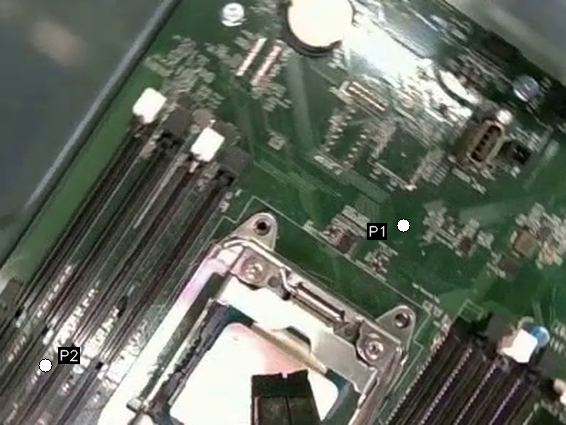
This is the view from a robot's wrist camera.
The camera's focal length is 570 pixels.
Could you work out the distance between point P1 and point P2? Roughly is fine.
13 cm
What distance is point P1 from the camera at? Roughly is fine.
About 19 cm.
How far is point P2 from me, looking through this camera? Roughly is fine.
It's about 18 cm away.
